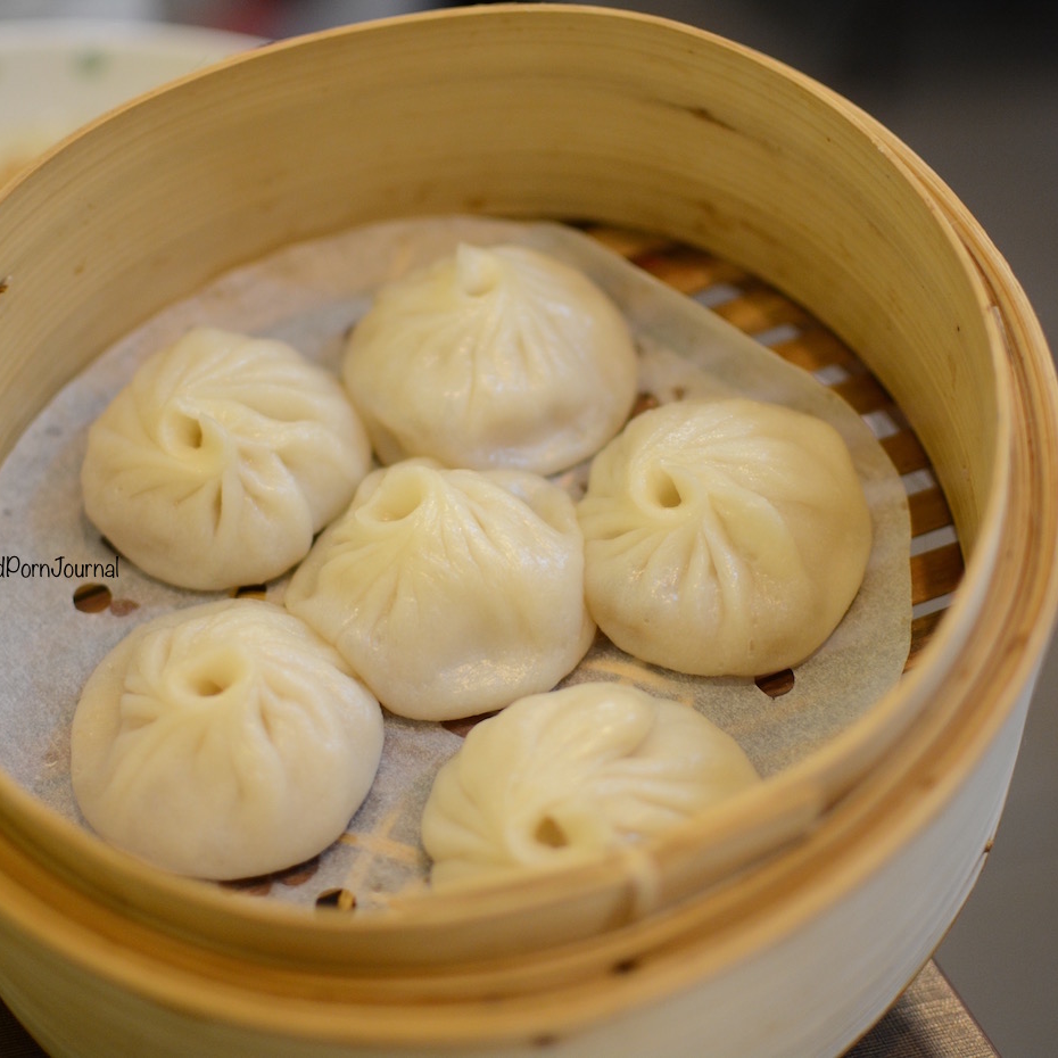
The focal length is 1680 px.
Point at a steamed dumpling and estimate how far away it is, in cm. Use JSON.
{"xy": [575, 779], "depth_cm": 25.9}
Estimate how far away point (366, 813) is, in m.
0.282
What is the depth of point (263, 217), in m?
0.344
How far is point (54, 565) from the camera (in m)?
0.313
